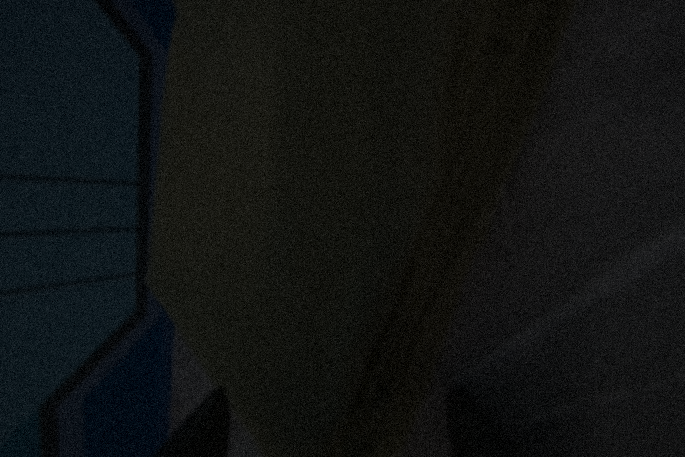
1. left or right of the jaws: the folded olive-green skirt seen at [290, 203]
To bring the tool in line with the folded olive-green skirt seen at [290, 203], nudge it left.
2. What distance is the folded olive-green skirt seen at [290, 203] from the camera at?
The folded olive-green skirt seen at [290, 203] lies at roughly 11.2 centimeters from the camera.
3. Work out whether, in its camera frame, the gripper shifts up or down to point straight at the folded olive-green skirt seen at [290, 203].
To aim directly at the folded olive-green skirt seen at [290, 203], the end effector must shift, in its own camera frame, up.
